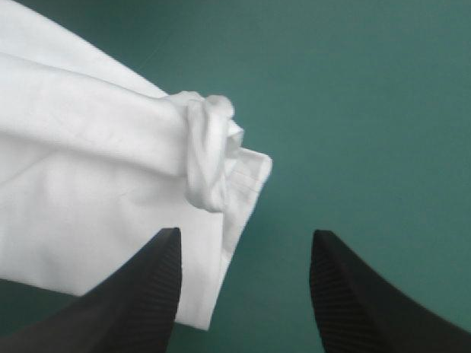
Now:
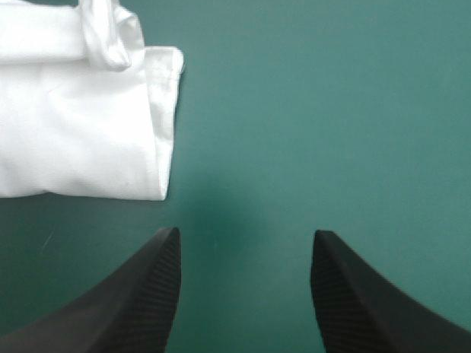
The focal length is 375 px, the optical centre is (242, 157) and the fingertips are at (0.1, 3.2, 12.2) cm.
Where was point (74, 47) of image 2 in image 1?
[169, 161]
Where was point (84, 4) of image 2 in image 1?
[195, 126]
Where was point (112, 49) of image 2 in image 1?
[215, 190]
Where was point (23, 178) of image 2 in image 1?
[66, 280]
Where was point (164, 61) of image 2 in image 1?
[250, 166]
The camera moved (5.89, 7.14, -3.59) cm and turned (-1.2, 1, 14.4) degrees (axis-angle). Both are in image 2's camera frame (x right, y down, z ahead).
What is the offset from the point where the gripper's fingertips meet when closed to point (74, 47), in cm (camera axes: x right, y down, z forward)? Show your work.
Same point in image 1: (169, 161)
Lens distortion: small
With the camera's turn undone = (169, 161) rotated by (1.2, -1, -14.4) degrees = (165, 172)
Parallax in y = 172 - 47 = 125 px
Pixels from centre = 172 - 157 = 15 px
Depth = (focal length * move down - pixels from centre * move ahead) / parallax = (375 * 7.14 - 15 * (-3.59)) / 125 = (2677.5 - (-53.85)) / 125 = 2731.35 / 125 = 21.9 cm
Right of the camera = (x - centre x) * depth / focal length = (74 - 242) * 21.9 / 375 = -9.8 cm
Down from the camera = (y - centre y) * depth / focal length = (47 - 157) * 21.9 / 375 = -6.4 cm
Offset = (right, down, depth) - fingertips = (-9.8, -6.4, 21.9) - (0.1, 3.2, 12.2) = (-9.9, -9.6, 9.7) cm
Would closing now pinch that exact spot? no
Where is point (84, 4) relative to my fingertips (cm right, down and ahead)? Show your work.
Same point in image 1: (195, 126)
Lens distortion: small
With the camera's turn undone = (195, 126) rotated by (1.2, -1, -14.4) degrees = (181, 132)
Parallax in y = 132 - 4 = 128 px
Pixels from centre = 132 - 157 = -25 px
Depth = (focal length * move down - pixels from centre * move ahead) / parallax = (375 * 7.14 - (-25) * (-3.59)) / 128 = (2677.5 - 89.75) / 128 = 2587.75 / 128 = 20.2 cm
Right of the camera = (x - centre x) * depth / focal length = (84 - 242) * 20.2 / 375 = -8.5 cm
Down from the camera = (y - centre y) * depth / focal length = (4 - 157) * 20.2 / 375 = -8.2 cm
Offset = (right, down, depth) - fingertips = (-8.5, -8.2, 20.2) - (0.1, 3.2, 12.2) = (-8.6, -11.4, 8.0) cm
Would closing now pinch that exact spot? no
